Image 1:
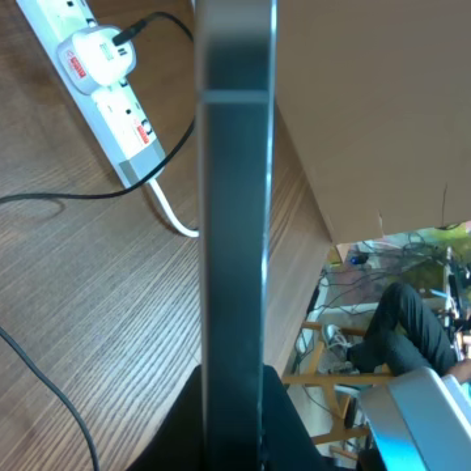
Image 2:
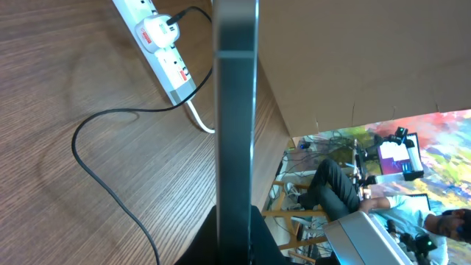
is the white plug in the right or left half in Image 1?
Left
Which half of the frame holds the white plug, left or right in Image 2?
Left
